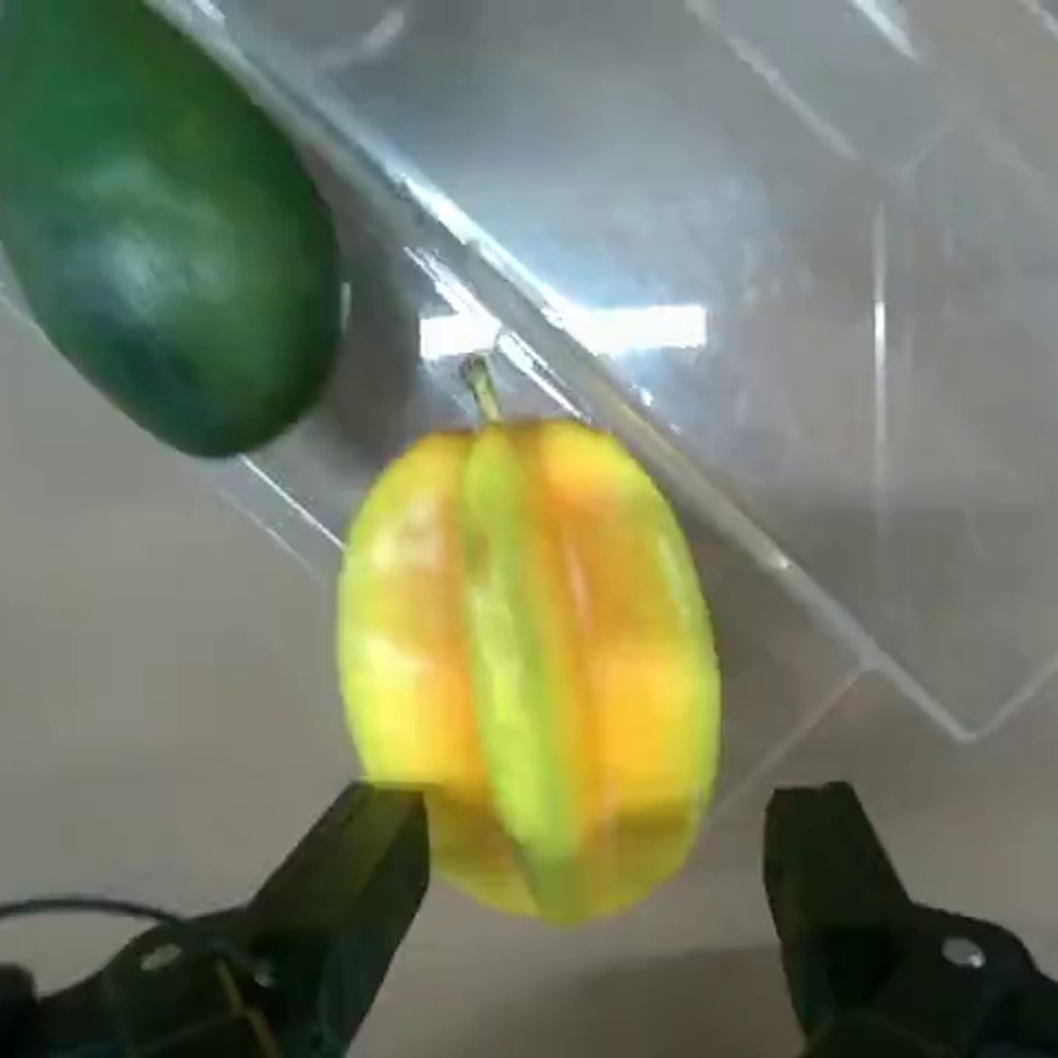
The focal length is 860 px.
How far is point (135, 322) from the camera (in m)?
0.150
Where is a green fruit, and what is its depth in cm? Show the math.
Pixel: (157, 210)
Edge pixels: (36, 317), (257, 107)
Size in pixels = sqrt((257 - 36)^2 + (317 - 107)^2) = 305 px
True size: about 5.6 cm
Distance = focal length * true size / size in pixels = 860 * 5.6 / 305 = 15.8 cm
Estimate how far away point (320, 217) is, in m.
0.167
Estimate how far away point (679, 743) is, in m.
0.159
